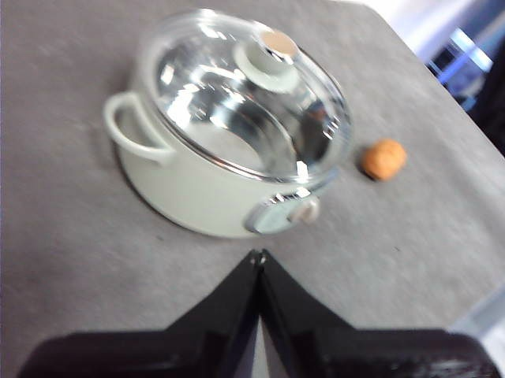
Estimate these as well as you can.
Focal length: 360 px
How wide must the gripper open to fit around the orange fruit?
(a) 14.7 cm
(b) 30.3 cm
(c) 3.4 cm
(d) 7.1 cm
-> d
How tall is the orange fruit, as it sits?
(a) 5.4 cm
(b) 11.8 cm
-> a
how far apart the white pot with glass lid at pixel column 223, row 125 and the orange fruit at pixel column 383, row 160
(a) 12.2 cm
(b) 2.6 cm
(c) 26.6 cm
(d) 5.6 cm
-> c
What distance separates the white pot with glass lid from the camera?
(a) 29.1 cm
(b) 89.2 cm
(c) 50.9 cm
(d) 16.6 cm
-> c
